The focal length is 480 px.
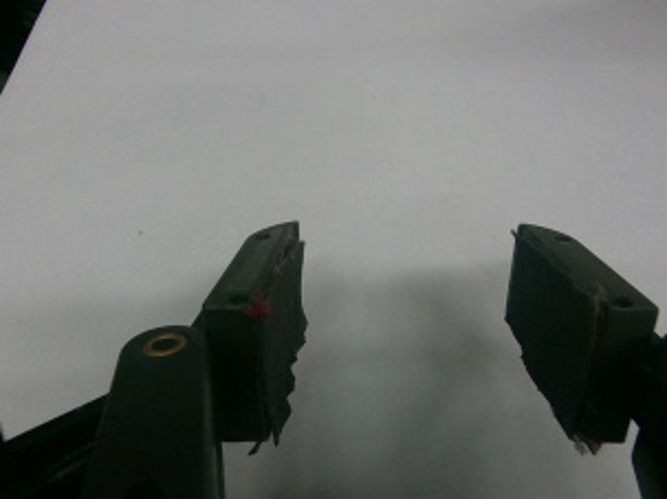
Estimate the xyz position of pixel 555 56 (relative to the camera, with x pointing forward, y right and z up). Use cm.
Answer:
(17.8, 8.6, 7.5)

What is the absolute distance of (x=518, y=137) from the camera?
0.500 feet

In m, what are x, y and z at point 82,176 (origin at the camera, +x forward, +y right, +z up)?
(0.145, -0.074, 0.022)

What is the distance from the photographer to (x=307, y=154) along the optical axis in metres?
0.149

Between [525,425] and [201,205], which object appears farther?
[201,205]

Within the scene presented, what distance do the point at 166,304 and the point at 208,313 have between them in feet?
0.185

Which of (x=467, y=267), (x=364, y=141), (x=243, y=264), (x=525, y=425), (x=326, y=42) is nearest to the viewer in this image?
(x=243, y=264)

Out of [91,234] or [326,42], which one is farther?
[326,42]

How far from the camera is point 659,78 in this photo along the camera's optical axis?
170mm

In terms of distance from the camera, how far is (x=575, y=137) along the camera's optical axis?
15.3 cm

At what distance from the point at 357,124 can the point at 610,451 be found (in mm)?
115

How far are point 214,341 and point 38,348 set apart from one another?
0.225 ft

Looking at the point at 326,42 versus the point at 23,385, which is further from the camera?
the point at 326,42

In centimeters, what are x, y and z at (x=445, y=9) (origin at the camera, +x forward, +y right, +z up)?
(19.6, 4.7, 10.1)

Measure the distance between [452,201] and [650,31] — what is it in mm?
132

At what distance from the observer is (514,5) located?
19.8 centimetres

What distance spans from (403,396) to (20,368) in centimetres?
8.7

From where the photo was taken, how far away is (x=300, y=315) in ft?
0.339

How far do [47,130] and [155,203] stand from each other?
51mm

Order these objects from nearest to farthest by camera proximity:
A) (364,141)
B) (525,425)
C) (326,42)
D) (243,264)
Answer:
1. (243,264)
2. (525,425)
3. (364,141)
4. (326,42)

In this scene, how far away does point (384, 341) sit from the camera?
114mm

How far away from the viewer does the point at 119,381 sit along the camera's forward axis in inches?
2.37

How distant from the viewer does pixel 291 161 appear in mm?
147
